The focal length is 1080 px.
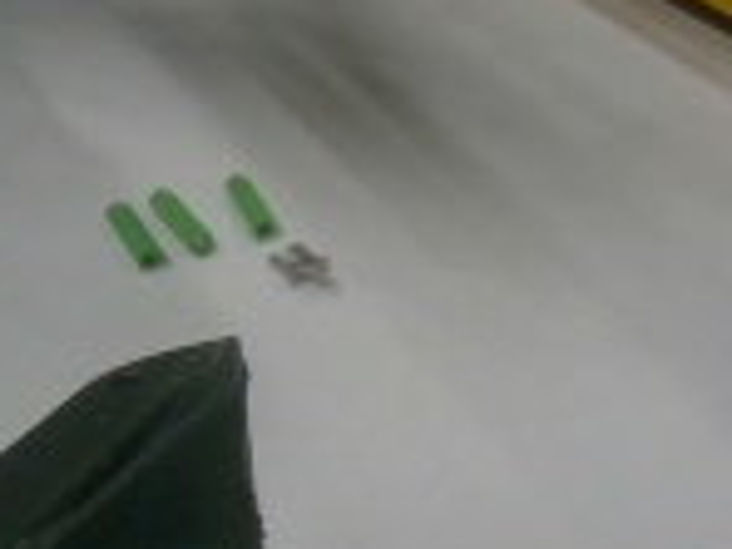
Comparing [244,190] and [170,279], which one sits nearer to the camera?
[170,279]

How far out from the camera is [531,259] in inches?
10.71

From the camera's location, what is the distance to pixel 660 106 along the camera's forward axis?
0.33 m

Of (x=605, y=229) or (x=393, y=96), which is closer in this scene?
(x=605, y=229)

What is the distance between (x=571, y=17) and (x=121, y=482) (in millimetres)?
336

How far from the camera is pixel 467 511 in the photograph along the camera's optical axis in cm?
21.1

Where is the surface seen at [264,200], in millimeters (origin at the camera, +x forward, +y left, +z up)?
(301, 25, 19)

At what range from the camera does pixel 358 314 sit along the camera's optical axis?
261mm

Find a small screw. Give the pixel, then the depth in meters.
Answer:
[299,264], 0.277 meters

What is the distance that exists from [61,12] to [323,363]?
20.6 cm

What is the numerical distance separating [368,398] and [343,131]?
11.3cm

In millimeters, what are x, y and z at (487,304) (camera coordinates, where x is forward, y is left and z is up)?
(260, -30, -7)

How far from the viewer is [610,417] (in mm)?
227

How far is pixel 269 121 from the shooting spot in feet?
1.09

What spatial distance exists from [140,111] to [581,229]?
140mm

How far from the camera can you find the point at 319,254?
281 mm

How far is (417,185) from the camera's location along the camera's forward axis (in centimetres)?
30.2

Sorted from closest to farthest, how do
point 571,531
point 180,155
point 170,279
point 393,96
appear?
point 571,531 → point 170,279 → point 180,155 → point 393,96
